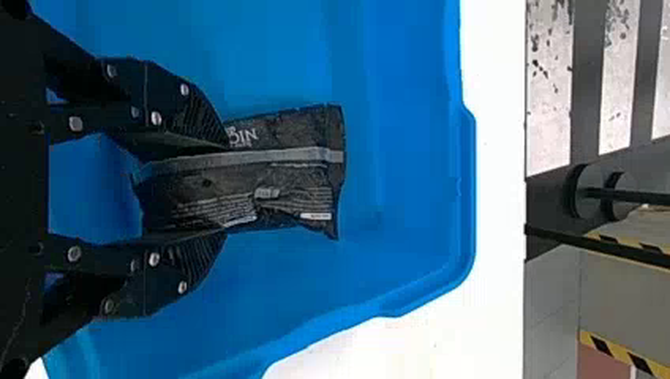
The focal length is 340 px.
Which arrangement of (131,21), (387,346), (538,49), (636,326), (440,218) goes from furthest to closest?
(636,326) → (538,49) → (387,346) → (440,218) → (131,21)

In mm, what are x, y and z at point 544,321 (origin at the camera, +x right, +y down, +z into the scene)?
(1194, 763, 1936)

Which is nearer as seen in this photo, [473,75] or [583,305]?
[473,75]

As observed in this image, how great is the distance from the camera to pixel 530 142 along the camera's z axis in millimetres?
1663

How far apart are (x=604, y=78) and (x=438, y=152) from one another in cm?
233.5

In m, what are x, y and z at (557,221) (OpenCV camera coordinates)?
(1.236, 0.188, 1.892)

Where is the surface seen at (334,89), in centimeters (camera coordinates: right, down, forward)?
(-0.1, -7.5, 25.9)

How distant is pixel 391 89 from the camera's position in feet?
0.82

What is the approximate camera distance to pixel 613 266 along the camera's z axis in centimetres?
190.8

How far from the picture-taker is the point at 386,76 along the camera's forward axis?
0.821 feet

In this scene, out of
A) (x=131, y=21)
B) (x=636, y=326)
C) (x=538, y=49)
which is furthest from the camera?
(x=636, y=326)

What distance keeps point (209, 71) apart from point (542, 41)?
185.9 cm

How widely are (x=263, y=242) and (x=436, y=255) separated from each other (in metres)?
0.13

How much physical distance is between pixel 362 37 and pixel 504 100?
7.56 inches

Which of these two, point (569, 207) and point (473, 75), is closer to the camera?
point (473, 75)

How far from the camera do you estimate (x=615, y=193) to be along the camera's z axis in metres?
1.84

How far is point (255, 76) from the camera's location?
232 millimetres

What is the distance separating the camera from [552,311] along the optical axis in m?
1.96

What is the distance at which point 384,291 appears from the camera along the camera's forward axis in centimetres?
22.2

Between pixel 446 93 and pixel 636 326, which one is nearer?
pixel 446 93

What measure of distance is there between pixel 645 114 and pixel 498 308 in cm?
273.4

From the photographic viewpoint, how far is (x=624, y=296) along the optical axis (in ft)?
6.20

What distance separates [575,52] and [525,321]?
145.3cm
